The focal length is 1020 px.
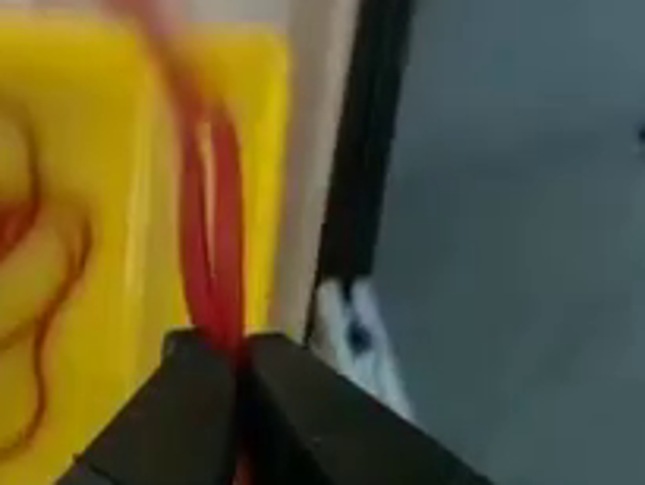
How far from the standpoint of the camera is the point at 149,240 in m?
0.284

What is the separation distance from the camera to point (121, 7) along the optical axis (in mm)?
267

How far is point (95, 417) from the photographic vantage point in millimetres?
295

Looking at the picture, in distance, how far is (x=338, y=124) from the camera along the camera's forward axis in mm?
315

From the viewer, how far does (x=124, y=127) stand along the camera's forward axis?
0.272 metres

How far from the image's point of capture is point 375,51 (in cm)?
31.5

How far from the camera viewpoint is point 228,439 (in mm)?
80

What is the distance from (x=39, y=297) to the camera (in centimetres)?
27.4

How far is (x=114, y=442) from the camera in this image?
3.03 inches

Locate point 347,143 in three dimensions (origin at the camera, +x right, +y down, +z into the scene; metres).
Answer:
(0.006, -0.031, 0.319)
